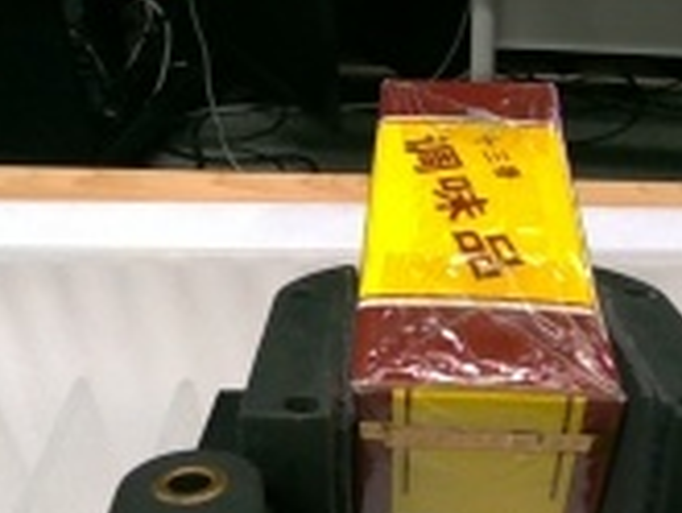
Q1. I want to know how far the spot at column 10, row 43 is from the camera. No need to be exact.
A1. 1450 mm

Q2. How far does the camera sit from the spot at column 349, row 10? No need to be exact.
A2. 1748 mm

Q3. Depth of the spot at column 316, row 390 from the viewer? No need to be exact.
A3. 78 mm

Q4. From the viewpoint of this shot, is the spot at column 597, row 432 under 40 mm away?
A4. no

Q5. Estimate the true distance between the spot at column 10, row 43 and the spot at column 316, row 390. No need to be exact.
A5. 1504 mm

Q6. The spot at column 460, row 258 — depth? No need to be exact.
A6. 89 mm

